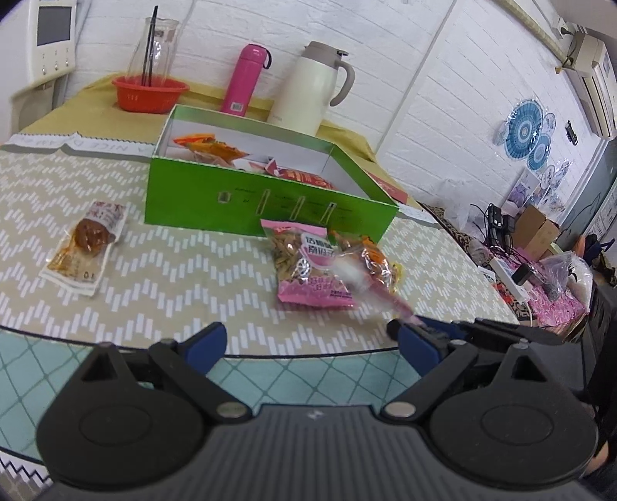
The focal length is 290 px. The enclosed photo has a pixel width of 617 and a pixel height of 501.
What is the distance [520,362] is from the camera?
0.246 ft

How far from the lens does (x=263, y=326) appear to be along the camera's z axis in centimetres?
20.9

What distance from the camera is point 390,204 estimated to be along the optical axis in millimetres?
328

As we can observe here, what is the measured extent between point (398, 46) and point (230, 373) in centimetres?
88.7

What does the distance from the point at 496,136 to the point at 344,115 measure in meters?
0.706

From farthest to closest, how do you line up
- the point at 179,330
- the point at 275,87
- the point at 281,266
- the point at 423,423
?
1. the point at 275,87
2. the point at 281,266
3. the point at 179,330
4. the point at 423,423

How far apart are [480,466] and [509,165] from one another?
1.443 meters

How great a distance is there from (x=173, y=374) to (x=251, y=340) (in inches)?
5.02

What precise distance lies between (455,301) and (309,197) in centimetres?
24.4

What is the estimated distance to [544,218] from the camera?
1158 millimetres

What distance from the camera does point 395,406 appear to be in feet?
0.199

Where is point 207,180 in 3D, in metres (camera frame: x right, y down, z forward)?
(-0.095, -0.065, 0.230)

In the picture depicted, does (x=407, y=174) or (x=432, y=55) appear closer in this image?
(x=432, y=55)

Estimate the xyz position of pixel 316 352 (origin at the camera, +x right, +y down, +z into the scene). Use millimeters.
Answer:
(-1, 73, 211)

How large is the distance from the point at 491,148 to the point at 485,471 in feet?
4.226

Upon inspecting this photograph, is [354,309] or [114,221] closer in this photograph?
[114,221]

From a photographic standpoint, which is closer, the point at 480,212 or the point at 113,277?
the point at 113,277

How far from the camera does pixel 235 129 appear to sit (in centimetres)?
39.5

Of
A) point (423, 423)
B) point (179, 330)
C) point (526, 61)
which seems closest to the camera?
point (423, 423)

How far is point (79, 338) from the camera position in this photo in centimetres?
13.0

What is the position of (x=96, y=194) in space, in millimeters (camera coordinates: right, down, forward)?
(-233, -65, 231)

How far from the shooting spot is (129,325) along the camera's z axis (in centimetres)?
15.8

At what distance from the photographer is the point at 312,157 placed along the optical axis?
0.473 m
